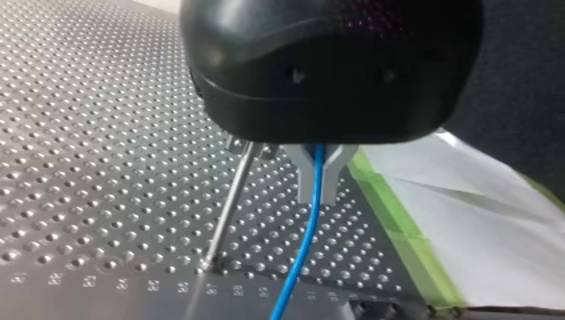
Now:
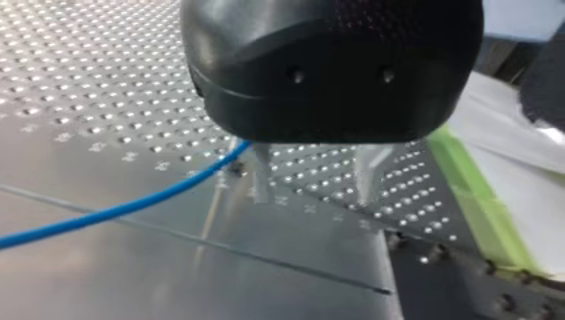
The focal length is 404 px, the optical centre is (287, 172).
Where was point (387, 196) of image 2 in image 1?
[342, 259]
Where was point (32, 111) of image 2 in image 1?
[8, 252]
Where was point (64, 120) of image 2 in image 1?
[43, 255]
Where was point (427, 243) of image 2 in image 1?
[383, 303]
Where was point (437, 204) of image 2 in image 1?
[380, 255]
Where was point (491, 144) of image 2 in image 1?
[405, 172]
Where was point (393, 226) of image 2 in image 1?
[354, 290]
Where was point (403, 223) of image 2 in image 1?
[360, 285]
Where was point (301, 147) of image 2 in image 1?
[263, 223]
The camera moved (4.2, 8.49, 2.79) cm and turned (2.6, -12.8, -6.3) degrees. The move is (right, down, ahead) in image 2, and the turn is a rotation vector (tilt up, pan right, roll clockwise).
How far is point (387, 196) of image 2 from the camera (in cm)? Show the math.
In image 1: (342, 259)
Lens distortion: small
With the camera's turn undone = (342, 259) rotated by (-2.6, 12.8, 6.3) degrees = (428, 295)
Parallax in y = 295 - 196 = 99 px
Pixels from centre = 295 - 172 = 123 px
Depth = (focal length · move down - pixels from centre · move ahead) / parallax = (404 · 8.49 - 123 · 2.79) / 99 = (3429.96 - 343.17) / 99 = 3086.79 / 99 = 31.2 cm
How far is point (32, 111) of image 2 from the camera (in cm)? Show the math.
In image 1: (8, 252)
Lens distortion: small
With the camera's turn undone = (8, 252) rotated by (-2.6, 12.8, 6.3) degrees = (117, 238)
Parallax in y = 238 - 111 = 127 px
Pixels from centre = 238 - 172 = 66 px
Depth = (focal length · move down - pixels from centre · move ahead) / parallax = (404 · 8.49 - 66 · 2.79) / 127 = (3429.96 - 184.14) / 127 = 3245.82 / 127 = 25.6 cm
